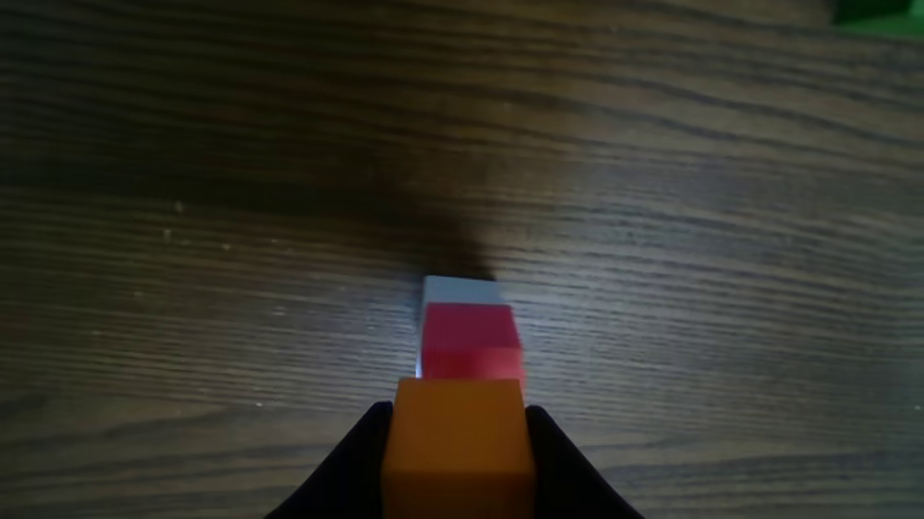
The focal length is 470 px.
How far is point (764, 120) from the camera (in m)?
0.15
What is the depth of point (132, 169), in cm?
15.2
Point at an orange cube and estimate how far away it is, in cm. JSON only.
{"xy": [456, 463], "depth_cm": 7.7}
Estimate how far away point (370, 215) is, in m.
0.16
